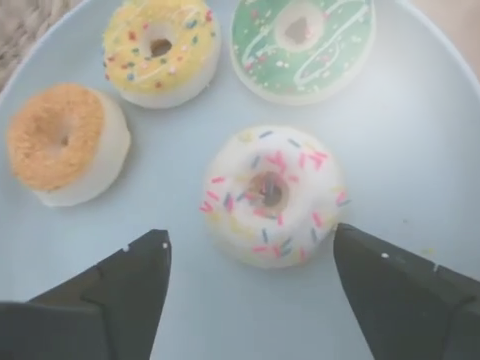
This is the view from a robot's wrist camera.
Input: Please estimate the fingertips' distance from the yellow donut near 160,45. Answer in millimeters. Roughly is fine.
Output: 80
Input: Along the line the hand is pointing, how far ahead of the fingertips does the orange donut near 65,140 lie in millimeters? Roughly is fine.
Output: 22
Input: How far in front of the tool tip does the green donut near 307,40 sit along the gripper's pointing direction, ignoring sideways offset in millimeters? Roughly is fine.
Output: 17
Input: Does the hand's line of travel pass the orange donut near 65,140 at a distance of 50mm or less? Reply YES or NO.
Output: NO
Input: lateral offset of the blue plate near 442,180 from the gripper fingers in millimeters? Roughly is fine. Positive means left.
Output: -56
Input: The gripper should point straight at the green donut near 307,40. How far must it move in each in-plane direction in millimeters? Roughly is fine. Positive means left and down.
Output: [-17, -62]
